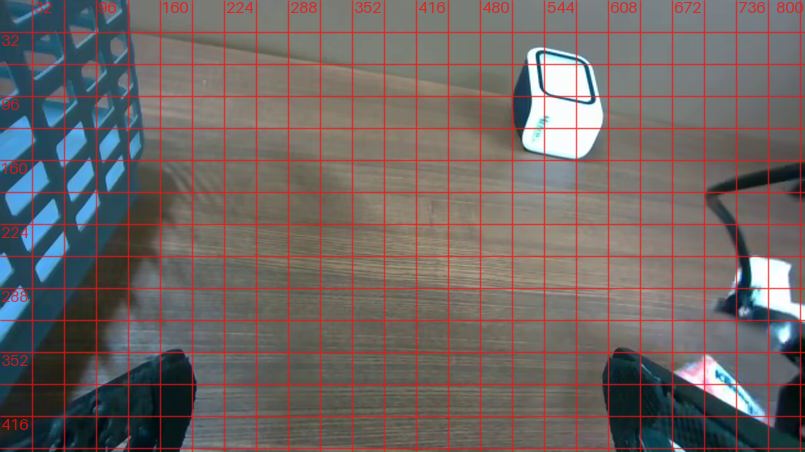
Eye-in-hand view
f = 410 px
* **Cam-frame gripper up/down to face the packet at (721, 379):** Down.
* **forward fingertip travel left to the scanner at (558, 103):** 411 mm.
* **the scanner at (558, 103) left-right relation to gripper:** Right.
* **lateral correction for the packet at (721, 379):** Right 204 mm.
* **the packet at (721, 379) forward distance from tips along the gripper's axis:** 119 mm.
